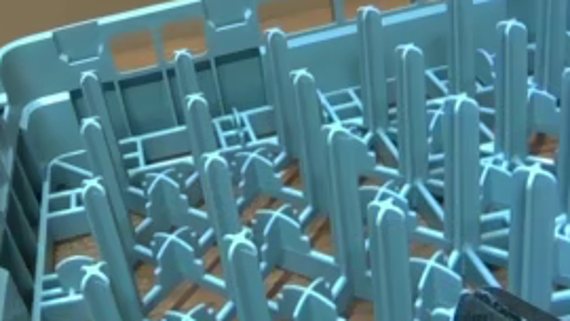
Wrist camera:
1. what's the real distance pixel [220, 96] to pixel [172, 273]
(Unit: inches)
Somewhere around 5.6 inches.
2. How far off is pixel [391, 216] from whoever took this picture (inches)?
9.7 inches from the camera.
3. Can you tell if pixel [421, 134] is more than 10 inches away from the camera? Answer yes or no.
yes
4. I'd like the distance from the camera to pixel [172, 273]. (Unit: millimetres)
Its depth is about 345 millimetres.
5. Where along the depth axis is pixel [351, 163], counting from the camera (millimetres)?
That's 306 millimetres.
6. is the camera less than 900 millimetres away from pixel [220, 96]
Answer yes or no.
yes
